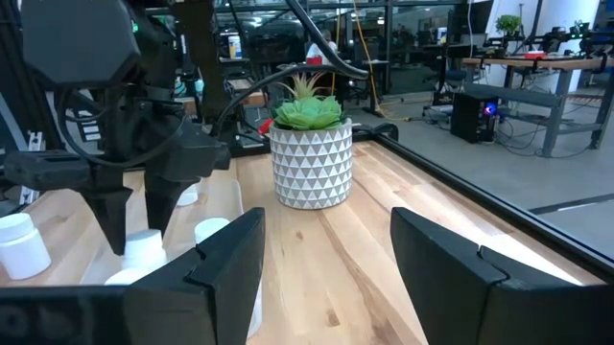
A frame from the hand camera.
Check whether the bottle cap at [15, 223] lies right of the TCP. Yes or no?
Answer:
No.
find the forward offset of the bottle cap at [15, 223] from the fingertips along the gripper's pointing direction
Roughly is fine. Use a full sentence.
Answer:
Depth-wise, along the approach, the bottle cap at [15, 223] lies in front of the fingers by 22 centimetres.
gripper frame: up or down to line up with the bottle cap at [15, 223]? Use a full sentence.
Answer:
In gripper coordinates, pointing straight at the bottle cap at [15, 223] requires the gripper to move down.
